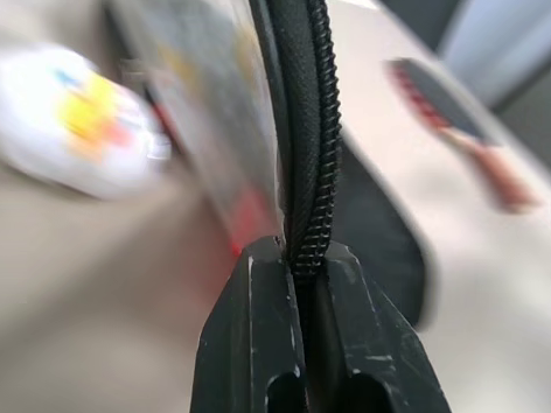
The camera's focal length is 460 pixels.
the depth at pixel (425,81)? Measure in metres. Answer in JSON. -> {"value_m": 0.603}
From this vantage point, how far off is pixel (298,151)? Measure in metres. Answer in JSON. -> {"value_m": 0.070}
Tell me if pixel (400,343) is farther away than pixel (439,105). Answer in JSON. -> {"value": false}
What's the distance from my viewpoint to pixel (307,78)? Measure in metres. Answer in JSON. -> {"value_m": 0.067}
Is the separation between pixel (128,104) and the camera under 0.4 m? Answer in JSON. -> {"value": true}
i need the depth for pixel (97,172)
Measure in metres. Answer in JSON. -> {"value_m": 0.182}
